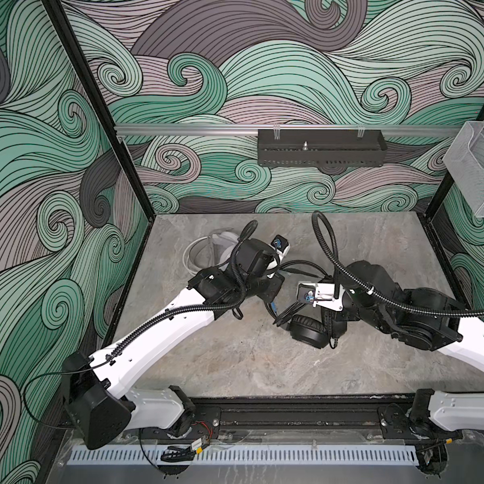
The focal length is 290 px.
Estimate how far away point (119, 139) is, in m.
0.996
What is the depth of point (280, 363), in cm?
85.2
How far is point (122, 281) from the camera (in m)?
1.066
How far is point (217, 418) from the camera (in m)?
0.751
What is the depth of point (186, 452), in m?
0.718
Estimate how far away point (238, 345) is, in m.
0.885
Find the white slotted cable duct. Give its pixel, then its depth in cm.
(245, 455), 71.0 cm
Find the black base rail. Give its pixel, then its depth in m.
(216, 418), 0.748 m
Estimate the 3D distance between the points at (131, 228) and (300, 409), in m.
0.878
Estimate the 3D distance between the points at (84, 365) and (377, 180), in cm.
109.4
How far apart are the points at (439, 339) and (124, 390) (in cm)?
45.5
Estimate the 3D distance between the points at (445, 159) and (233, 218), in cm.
82.4
